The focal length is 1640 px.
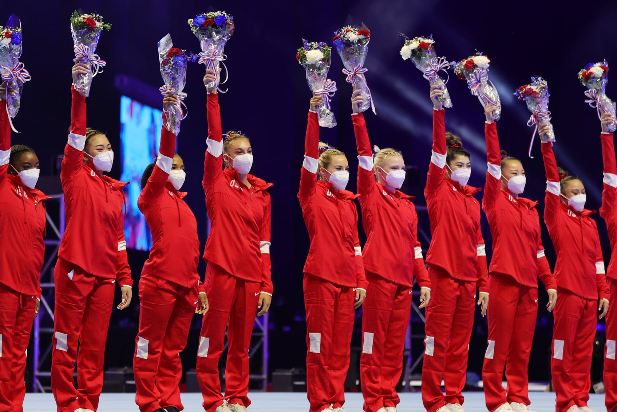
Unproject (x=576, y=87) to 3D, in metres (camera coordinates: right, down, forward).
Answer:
(3.80, -1.67, 23.15)

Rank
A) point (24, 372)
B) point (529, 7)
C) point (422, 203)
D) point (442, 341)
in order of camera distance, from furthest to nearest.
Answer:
point (529, 7)
point (422, 203)
point (442, 341)
point (24, 372)

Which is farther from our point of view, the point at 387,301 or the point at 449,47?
the point at 449,47

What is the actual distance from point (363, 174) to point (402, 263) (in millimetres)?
600

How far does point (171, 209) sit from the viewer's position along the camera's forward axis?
9.41 metres

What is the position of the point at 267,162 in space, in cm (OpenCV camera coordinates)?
(-59, -63, 2355)

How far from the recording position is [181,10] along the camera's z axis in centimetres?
2183

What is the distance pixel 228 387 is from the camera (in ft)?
31.2

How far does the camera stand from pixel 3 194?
28.8ft

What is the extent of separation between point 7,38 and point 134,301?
12330 mm

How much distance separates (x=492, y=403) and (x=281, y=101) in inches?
537

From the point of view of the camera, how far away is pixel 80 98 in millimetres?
8478

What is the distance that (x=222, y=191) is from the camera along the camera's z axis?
956cm

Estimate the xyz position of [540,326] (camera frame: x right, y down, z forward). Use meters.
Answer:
(3.23, 1.68, 22.79)

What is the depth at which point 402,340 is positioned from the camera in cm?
1004

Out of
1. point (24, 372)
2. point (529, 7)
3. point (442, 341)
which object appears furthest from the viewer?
point (529, 7)

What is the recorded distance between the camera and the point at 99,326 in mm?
8652

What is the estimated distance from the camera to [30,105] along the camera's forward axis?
61.3 ft

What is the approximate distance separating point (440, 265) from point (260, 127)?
13261mm

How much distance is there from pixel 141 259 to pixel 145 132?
158cm

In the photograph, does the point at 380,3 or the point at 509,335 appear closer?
the point at 509,335

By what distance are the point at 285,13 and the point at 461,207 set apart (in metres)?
13.6

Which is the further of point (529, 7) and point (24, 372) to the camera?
point (529, 7)
